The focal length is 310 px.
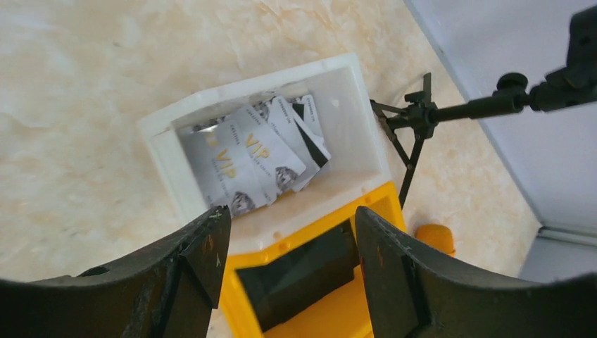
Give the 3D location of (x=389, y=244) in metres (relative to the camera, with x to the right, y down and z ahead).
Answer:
(0.029, 0.023, 0.095)

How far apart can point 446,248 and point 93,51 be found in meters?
0.414

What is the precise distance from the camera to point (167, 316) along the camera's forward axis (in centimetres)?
7.8

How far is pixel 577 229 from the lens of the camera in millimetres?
555

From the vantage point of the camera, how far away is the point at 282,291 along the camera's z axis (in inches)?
12.23

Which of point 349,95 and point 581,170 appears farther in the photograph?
point 581,170

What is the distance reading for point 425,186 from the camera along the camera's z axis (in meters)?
0.418

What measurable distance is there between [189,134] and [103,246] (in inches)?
4.47

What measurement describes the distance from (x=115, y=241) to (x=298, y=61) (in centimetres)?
24.3

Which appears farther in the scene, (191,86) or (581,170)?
(581,170)

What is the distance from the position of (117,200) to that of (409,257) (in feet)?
0.800

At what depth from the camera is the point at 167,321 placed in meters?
0.078

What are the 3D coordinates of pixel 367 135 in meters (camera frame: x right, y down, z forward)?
(0.062, -0.032, 0.276)

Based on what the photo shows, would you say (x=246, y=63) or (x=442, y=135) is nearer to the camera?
(x=246, y=63)

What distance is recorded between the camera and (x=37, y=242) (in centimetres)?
22.5

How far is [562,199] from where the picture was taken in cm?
52.5

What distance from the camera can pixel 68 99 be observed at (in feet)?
0.764

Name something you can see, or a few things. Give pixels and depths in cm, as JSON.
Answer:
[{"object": "white tray", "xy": [162, 134], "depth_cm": 22.6}]
